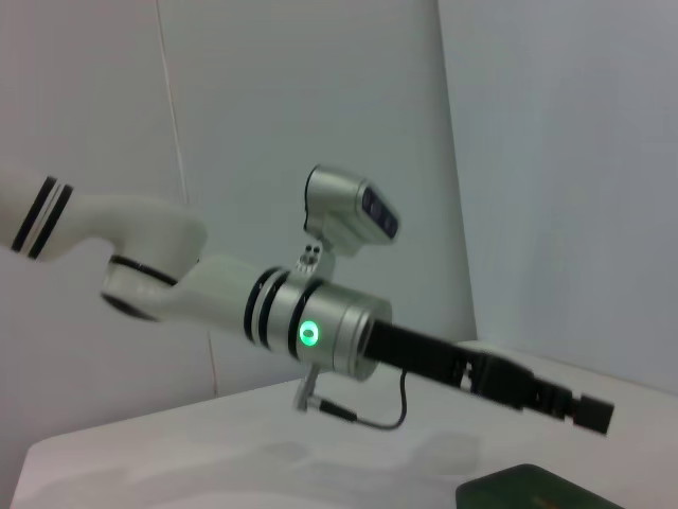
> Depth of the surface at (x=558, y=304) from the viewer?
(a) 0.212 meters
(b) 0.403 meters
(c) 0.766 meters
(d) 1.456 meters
(c) 0.766 meters
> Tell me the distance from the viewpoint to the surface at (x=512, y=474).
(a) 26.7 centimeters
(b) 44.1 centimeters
(b) 44.1 centimeters
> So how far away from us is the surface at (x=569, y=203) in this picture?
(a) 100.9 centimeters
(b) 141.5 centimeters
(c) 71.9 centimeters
(c) 71.9 centimeters
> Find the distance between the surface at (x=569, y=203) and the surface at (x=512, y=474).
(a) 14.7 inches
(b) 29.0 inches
(a) 14.7 inches
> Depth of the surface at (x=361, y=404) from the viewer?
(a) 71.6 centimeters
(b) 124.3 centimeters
(a) 71.6 centimeters
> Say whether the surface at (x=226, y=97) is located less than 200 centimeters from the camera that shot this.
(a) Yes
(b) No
(a) Yes
